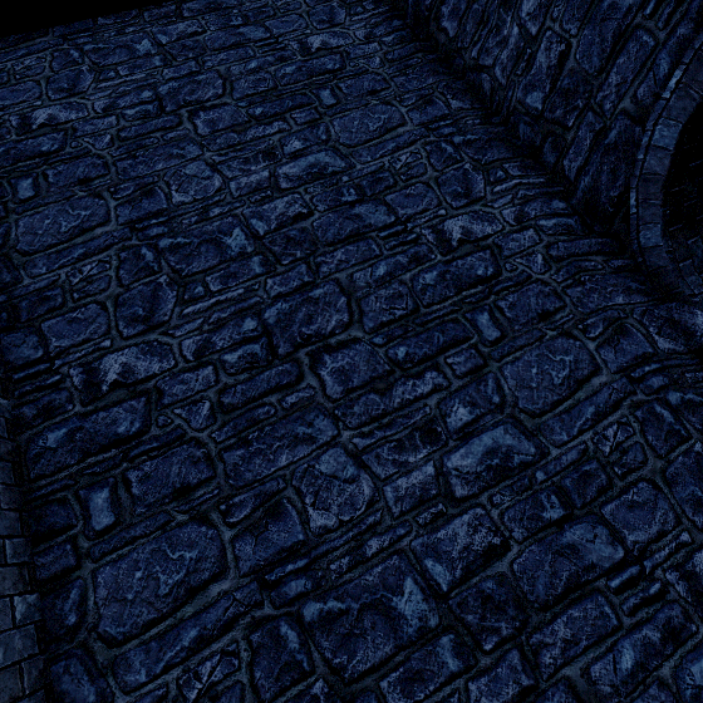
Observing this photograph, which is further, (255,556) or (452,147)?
(452,147)

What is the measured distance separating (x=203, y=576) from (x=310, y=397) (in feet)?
4.91

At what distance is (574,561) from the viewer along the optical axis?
2942mm

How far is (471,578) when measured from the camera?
113 inches

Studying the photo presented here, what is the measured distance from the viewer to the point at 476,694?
8.51ft

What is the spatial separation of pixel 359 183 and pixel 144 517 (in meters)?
3.75

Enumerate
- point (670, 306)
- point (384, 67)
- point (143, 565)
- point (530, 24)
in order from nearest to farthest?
point (143, 565) → point (670, 306) → point (530, 24) → point (384, 67)

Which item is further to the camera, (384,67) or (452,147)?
(384,67)

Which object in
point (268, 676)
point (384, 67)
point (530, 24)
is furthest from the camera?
point (384, 67)

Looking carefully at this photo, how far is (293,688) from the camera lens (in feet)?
8.41

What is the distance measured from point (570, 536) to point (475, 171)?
3.75m

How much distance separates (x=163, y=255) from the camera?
12.8 feet

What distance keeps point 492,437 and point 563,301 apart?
1575 millimetres

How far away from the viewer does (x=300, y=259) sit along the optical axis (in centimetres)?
396

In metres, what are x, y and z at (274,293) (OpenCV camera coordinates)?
(-0.73, -0.55, 3.79)

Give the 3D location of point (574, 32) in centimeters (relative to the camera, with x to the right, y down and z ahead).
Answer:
(207, -298, 378)

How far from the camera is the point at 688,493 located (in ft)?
10.4

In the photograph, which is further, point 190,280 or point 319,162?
point 319,162

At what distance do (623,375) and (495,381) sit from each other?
3.80 ft

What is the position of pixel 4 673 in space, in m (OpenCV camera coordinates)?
(-1.96, 1.81, 2.23)

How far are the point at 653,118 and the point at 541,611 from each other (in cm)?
398

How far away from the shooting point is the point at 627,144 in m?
3.78

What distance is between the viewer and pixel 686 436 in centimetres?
337
